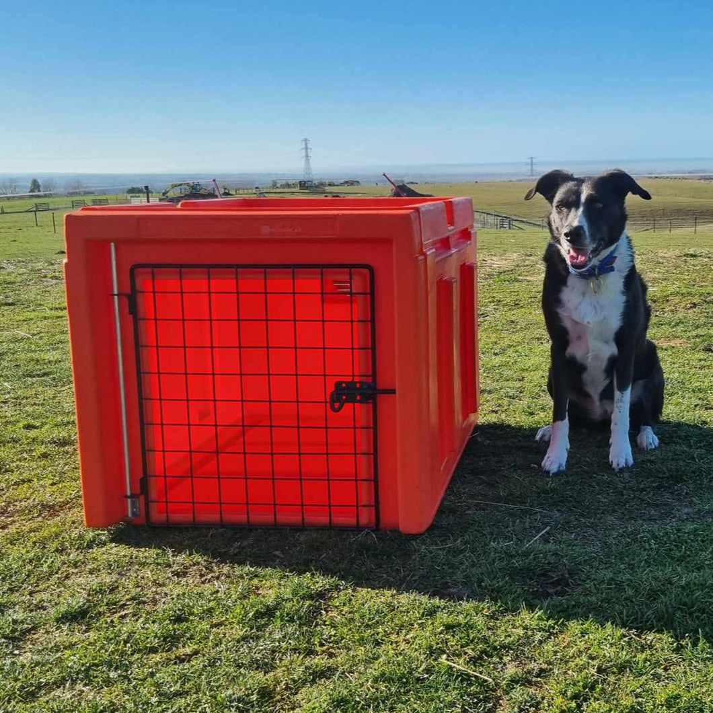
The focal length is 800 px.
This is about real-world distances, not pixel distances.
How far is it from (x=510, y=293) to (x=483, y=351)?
2412 mm

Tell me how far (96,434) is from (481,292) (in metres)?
6.18

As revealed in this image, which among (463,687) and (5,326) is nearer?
(463,687)

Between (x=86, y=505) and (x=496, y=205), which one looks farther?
(x=496, y=205)

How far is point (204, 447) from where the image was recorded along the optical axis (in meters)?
3.55

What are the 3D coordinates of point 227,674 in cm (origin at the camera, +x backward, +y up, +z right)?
(-230, -91, -37)

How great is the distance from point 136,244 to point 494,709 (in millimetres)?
2120

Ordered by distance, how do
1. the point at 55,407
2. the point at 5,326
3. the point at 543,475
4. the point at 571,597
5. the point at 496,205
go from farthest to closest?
the point at 496,205 → the point at 5,326 → the point at 55,407 → the point at 543,475 → the point at 571,597

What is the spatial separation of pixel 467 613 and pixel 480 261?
8.96m

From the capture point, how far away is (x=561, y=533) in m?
3.20

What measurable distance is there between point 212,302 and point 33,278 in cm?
813

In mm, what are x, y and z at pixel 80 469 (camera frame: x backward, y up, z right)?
(-3605, -507, -1241)

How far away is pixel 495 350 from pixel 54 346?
373 cm

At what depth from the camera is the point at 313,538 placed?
3172 mm

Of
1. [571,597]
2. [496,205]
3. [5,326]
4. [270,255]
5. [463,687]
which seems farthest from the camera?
[496,205]

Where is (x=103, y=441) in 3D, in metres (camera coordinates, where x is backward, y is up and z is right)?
(-3.30, -0.35, -1.04)

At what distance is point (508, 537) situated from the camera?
3148 millimetres

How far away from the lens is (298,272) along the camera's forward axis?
3.15 metres

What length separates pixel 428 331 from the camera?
3.18 m

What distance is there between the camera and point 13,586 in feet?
9.37

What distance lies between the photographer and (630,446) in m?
4.07

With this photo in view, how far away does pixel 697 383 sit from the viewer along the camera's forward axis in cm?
529
